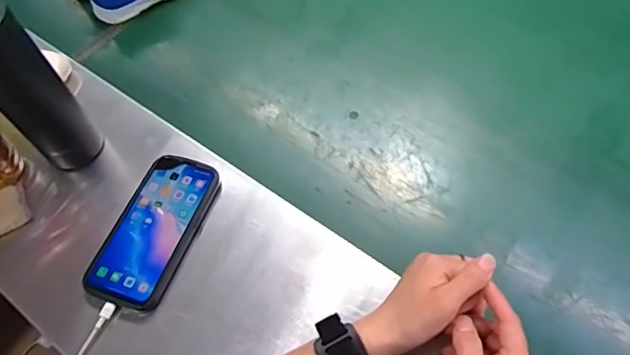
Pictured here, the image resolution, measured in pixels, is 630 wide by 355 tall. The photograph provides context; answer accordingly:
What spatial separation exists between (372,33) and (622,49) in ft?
1.028

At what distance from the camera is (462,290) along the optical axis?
0.400 metres

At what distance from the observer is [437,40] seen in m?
0.672

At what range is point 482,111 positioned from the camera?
0.605 metres

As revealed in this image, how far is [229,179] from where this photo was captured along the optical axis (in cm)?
56.0

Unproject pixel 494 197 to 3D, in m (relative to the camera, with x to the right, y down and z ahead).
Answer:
(0.195, 0.021, 0.544)

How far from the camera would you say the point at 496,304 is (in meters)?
0.401

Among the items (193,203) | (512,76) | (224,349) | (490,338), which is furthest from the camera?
(512,76)

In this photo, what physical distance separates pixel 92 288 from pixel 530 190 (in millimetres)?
462

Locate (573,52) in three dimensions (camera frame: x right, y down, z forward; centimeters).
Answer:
(32.5, -15.7, 61.8)

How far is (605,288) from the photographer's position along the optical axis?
19.20 inches

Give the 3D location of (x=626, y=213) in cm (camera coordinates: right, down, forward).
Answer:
(32.4, 3.7, 51.7)

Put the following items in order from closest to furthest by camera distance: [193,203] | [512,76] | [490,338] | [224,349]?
[490,338] → [224,349] → [193,203] → [512,76]

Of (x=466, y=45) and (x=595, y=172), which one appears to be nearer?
(x=595, y=172)

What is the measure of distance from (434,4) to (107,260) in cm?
53.0

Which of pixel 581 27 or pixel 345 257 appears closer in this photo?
pixel 345 257

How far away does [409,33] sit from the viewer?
68.2cm

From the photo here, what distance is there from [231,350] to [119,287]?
12.5 centimetres

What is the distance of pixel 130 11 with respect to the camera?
28.06 inches

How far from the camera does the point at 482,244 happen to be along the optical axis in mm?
522

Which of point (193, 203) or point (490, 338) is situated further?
point (193, 203)

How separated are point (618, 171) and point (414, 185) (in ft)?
0.724

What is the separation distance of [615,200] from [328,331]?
1.123ft
